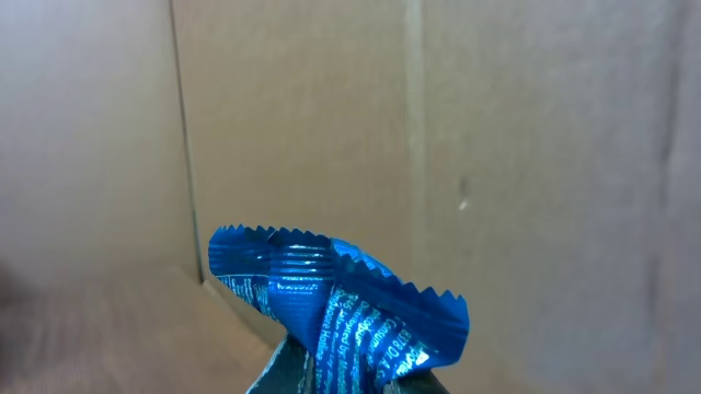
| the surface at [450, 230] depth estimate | 9.6 inches. |
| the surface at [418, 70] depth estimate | 9.8 inches. |
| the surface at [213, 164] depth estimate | 24.2 inches. |
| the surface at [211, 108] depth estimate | 23.2 inches. |
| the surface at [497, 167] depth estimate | 8.4 inches. |
